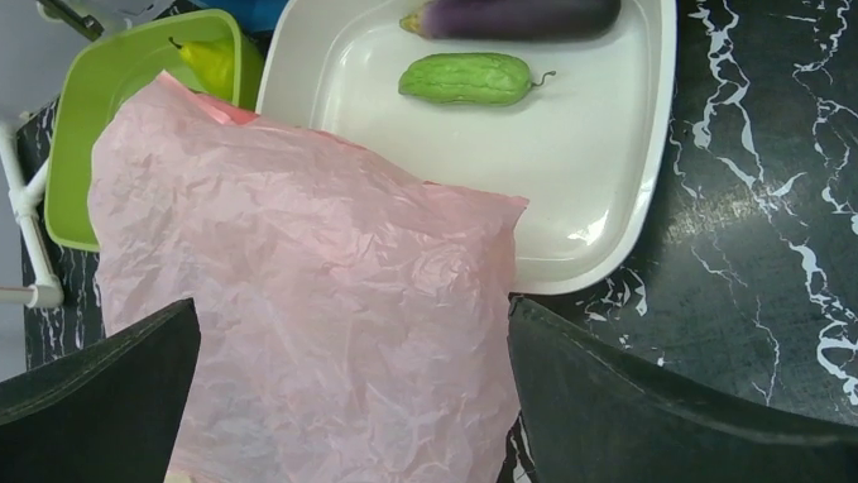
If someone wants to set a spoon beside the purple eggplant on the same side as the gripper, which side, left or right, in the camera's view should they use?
Left.
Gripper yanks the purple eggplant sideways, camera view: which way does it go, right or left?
Left.
